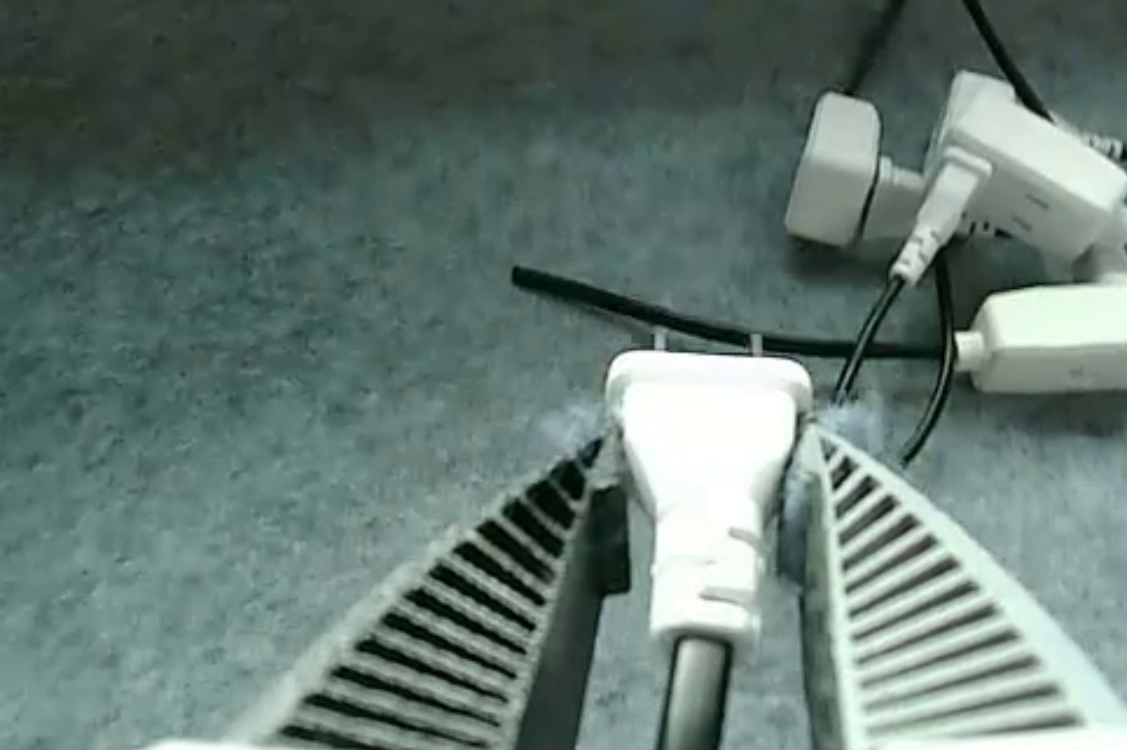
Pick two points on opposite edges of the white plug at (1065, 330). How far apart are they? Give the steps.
True span: about 2.9 cm
Edges: (1061, 287), (1072, 391)
Span in pixels = sqrt((1072 - 1061)^2 + (391 - 287)^2) = 105 px
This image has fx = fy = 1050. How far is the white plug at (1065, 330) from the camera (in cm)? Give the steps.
Distance = focal length * true span / span in pixels = 1050 * 2.9 / 105 = 29.0 cm
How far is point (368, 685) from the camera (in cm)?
8.7
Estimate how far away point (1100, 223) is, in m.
0.280
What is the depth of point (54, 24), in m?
0.366
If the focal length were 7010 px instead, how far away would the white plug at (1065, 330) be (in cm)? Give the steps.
Distance = focal length * true span / span in pixels = 7010 * 2.9 / 105 = 193.6 cm
